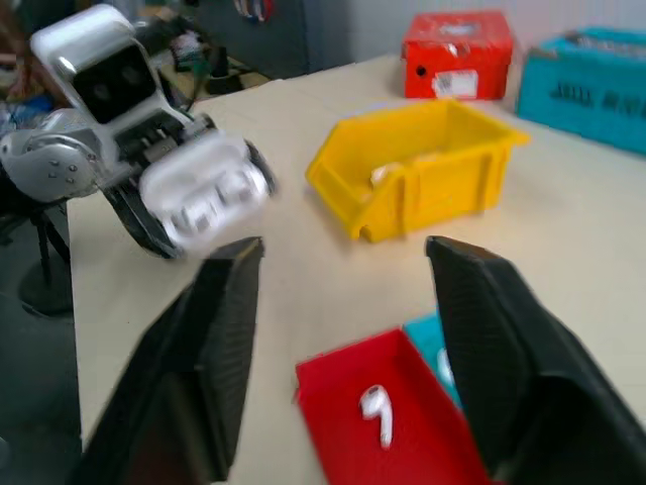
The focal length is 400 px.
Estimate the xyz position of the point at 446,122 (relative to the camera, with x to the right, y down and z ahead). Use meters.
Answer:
(0.145, -0.133, 0.446)

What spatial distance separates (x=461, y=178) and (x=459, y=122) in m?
0.099

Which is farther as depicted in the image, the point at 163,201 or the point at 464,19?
the point at 464,19

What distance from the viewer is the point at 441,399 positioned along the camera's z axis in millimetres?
242

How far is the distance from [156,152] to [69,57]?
62 mm

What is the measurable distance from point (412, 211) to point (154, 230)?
230 millimetres

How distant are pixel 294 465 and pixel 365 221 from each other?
0.205m

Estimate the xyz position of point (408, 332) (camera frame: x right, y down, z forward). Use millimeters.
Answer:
(60, 60, 262)

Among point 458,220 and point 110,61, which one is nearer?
point 110,61

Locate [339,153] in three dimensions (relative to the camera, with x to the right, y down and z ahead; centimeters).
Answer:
(2.3, -9.2, 41.4)

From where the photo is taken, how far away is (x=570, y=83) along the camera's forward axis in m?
0.515

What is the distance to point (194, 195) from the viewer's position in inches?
9.14

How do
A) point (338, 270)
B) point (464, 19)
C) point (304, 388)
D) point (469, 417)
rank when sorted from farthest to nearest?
point (464, 19) → point (338, 270) → point (304, 388) → point (469, 417)

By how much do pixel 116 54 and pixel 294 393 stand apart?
229 millimetres

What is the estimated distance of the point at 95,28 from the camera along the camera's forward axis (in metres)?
0.202

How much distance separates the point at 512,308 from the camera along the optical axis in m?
0.064

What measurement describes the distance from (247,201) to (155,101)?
0.075 m

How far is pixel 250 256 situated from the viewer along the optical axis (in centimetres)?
8.7

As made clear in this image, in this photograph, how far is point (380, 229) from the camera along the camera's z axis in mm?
376

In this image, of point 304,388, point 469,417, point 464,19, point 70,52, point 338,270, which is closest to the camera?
point 469,417

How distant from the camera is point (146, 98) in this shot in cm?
21.8

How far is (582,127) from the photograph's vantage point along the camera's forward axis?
1.695 ft
